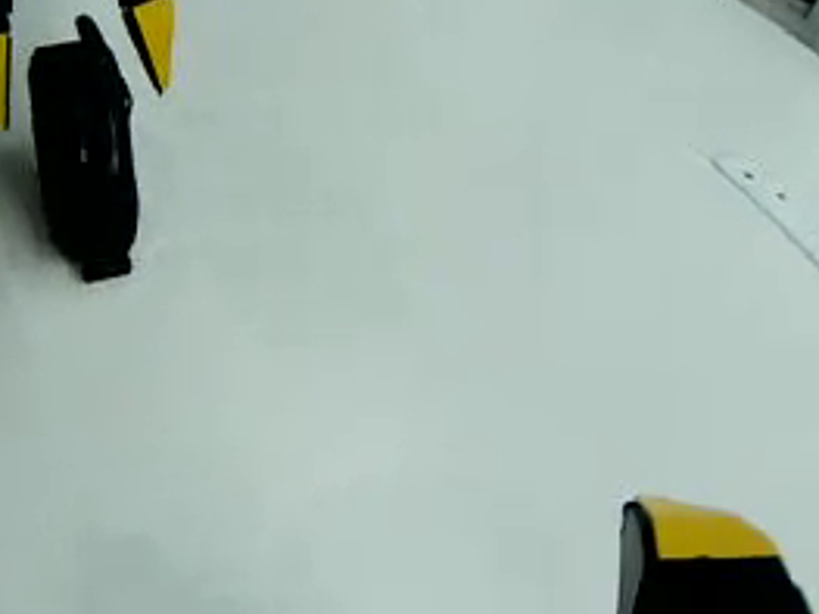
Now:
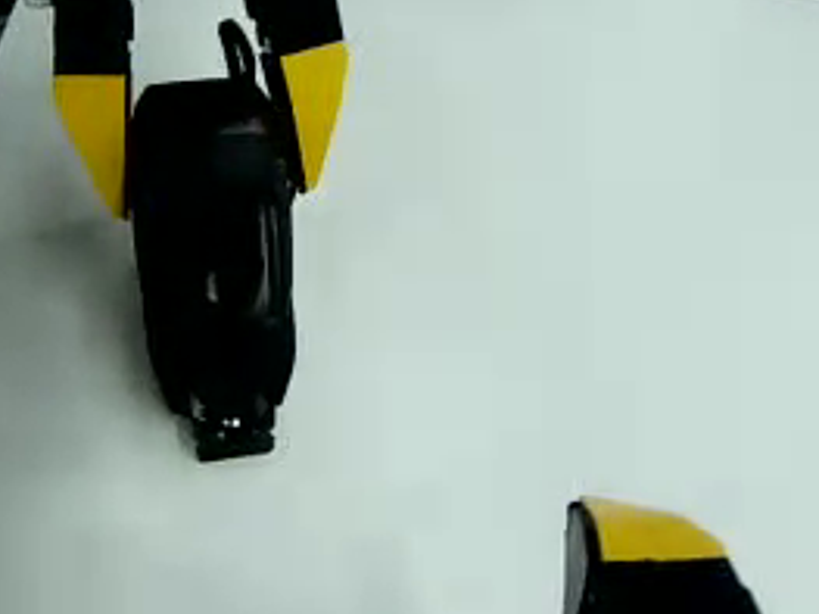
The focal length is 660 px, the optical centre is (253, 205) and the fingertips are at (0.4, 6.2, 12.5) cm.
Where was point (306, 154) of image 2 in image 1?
[155, 62]
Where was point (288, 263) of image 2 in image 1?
[136, 139]
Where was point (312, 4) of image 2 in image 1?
out of view
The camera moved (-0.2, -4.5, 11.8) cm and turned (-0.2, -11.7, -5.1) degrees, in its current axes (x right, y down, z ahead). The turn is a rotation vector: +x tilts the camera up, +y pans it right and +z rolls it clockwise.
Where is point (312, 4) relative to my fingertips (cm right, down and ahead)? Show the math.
Same point in image 1: out of view, so can't triangulate
Depth: about 18.0 cm
Right of the camera: about 1.7 cm
Down from the camera: about -5.7 cm
From the fingertips = (right, down, depth) - fingertips = (1.7, -5.7, 18.0) - (0.4, 6.2, 12.5) = (1.3, -11.9, 5.5) cm
Would closing now pinch that exact spot? no
